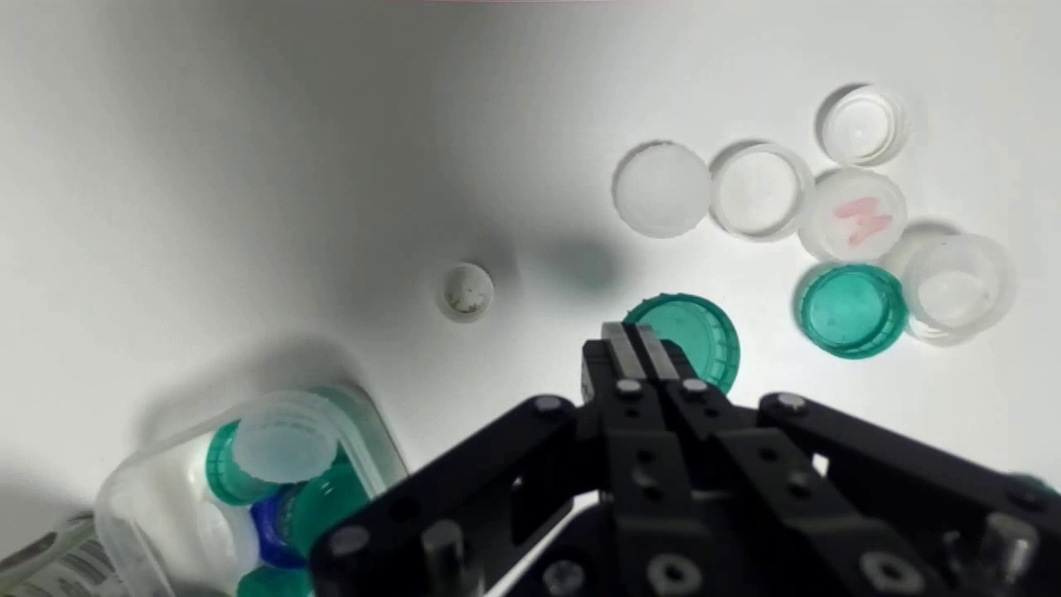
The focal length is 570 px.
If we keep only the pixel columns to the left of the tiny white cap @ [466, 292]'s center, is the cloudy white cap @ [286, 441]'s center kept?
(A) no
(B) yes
B
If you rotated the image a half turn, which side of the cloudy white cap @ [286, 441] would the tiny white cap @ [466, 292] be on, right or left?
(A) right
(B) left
B
